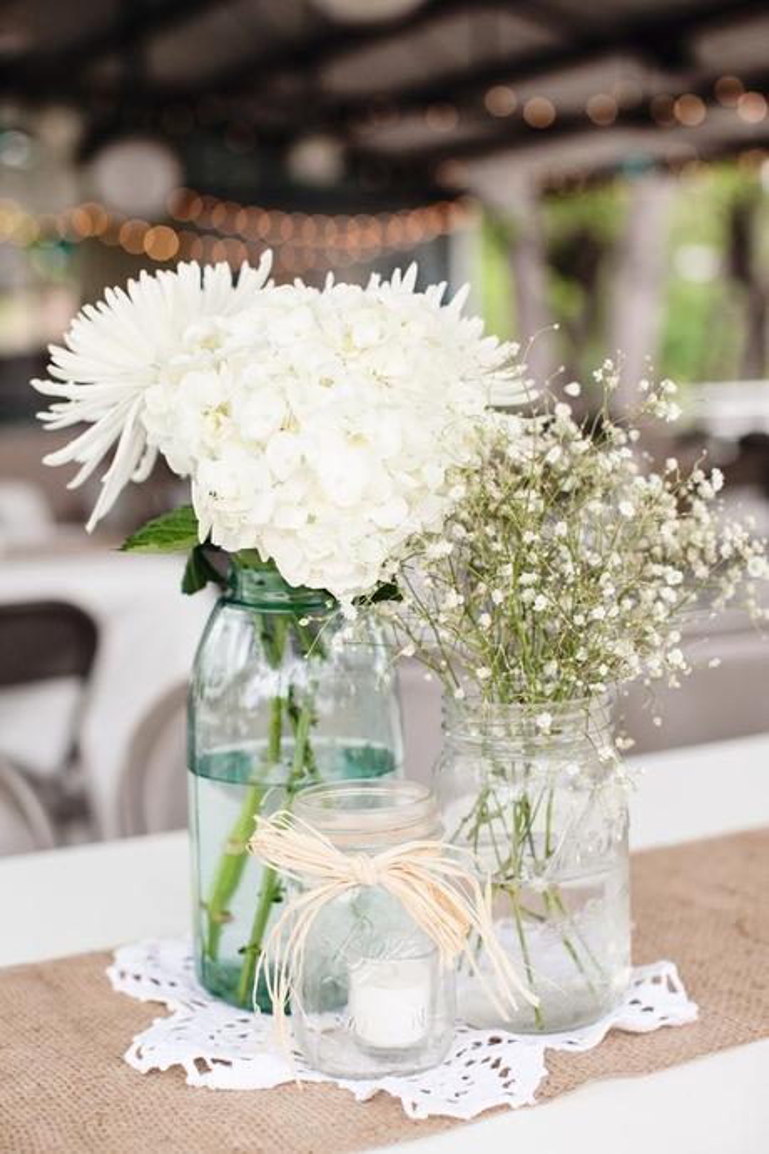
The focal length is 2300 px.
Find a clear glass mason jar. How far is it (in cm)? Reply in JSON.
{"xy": [273, 751], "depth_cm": 121.6}
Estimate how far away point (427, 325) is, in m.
1.121
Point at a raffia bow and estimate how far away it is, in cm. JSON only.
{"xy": [400, 875], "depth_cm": 110.4}
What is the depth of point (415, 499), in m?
1.113
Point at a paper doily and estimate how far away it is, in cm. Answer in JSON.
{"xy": [423, 1094], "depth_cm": 110.6}
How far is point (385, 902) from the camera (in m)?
1.122
